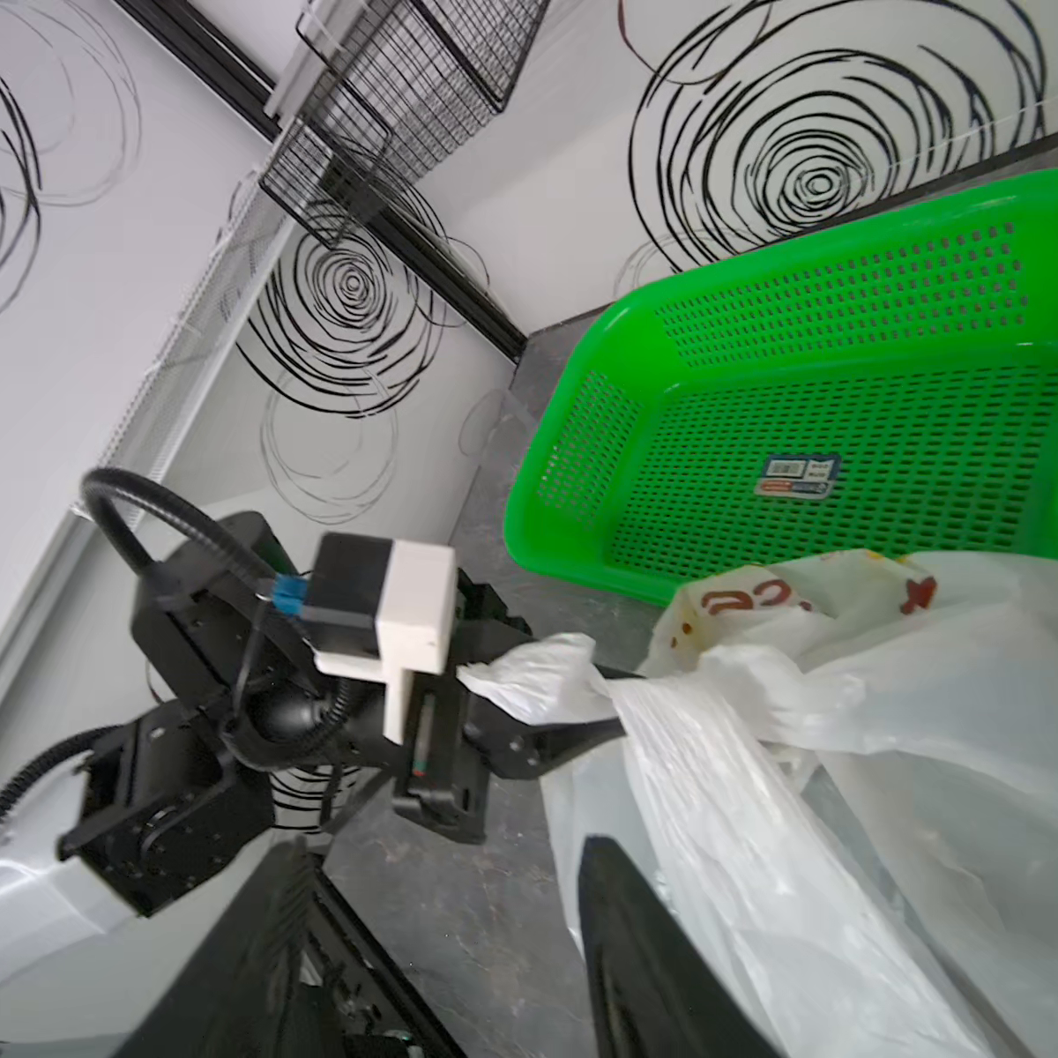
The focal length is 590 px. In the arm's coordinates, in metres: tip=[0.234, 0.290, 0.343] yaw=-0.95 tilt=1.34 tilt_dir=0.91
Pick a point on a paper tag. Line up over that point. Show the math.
Paper tag: at (793, 475)
Going straight down, the gripper lands at: (848, 970)
Error right in the picture ≈ 0.014 m (measured in the arm's xy plane; from this camera angle, the point appears left of the landing spot)
Error up in the picture ≈ 0.302 m
Picture right, in the arm's axes = (cos(yaw), sin(yaw)) = (cos(-0.95), sin(-0.95)) = (0.582, -0.813)
Picture up, in the arm's axes = (-sin(yaw), cos(yaw)) = (0.813, 0.582)
Move = error right * picture right + error up * picture up = 0.014 * (0.582, -0.813) + 0.302 * (0.813, 0.582) = (0.254, 0.164) m
New position = tip + move = (0.234, 0.290) + (0.254, 0.164) = (0.488, 0.454) m
Length of the move = sqrt(0.254^2 + 0.164^2) = 0.302 m
Lined up before the move (within 0.02 m)? 0.302 >= 0.02, so no
